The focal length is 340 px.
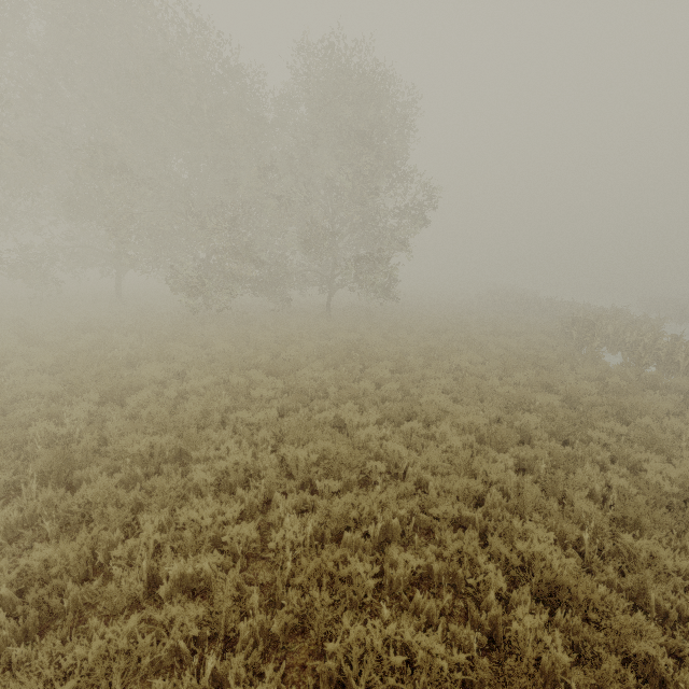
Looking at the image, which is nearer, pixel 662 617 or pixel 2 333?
pixel 662 617

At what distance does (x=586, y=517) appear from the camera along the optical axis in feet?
17.6

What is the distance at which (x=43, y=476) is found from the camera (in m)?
5.39

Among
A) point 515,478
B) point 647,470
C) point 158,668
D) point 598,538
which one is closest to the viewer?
point 158,668

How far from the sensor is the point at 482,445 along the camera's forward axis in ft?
24.1

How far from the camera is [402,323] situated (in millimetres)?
20266

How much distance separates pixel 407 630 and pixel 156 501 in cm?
373

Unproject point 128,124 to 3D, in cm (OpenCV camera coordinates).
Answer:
(-984, -1004, 1571)

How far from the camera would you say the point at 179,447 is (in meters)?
6.55

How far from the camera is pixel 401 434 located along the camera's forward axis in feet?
24.6

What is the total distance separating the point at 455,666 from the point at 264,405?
6132 millimetres

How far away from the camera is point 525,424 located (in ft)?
26.8

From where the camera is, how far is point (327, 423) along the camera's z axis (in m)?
7.86

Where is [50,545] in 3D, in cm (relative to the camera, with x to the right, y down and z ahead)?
(-372, 254, 435)

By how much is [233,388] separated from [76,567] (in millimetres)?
5316

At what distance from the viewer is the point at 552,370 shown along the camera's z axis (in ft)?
43.8

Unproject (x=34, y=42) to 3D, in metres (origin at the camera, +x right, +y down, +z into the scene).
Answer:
(-15.76, -15.38, 17.55)

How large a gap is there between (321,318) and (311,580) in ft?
57.9

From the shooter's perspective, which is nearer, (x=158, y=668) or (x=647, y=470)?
(x=158, y=668)

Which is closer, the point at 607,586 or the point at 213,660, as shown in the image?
the point at 213,660

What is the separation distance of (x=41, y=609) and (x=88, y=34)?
22235 millimetres

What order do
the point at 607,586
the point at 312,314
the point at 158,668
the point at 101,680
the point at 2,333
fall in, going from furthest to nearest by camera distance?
the point at 312,314, the point at 2,333, the point at 607,586, the point at 158,668, the point at 101,680

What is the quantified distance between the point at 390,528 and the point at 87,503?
4.52m
